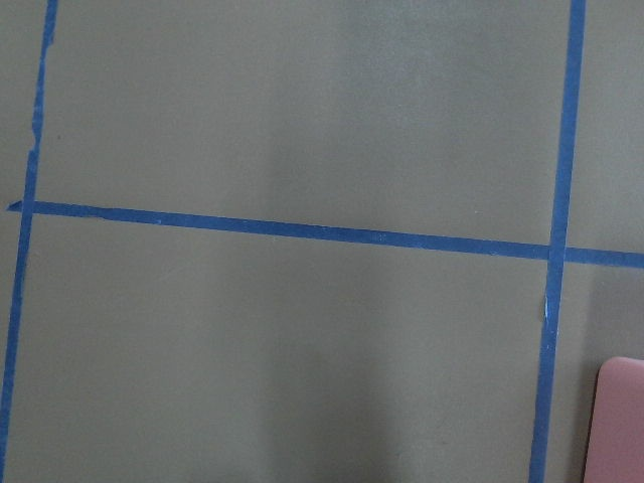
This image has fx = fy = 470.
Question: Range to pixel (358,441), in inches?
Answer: 13.0 inches

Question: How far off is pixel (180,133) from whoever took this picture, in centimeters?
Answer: 35.5 centimeters

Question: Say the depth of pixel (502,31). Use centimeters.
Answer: 32.6 centimeters

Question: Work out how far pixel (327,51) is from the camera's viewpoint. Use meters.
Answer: 0.342 meters

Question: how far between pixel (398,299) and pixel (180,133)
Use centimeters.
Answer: 20.6 centimeters

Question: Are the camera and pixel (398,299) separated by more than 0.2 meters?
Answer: yes

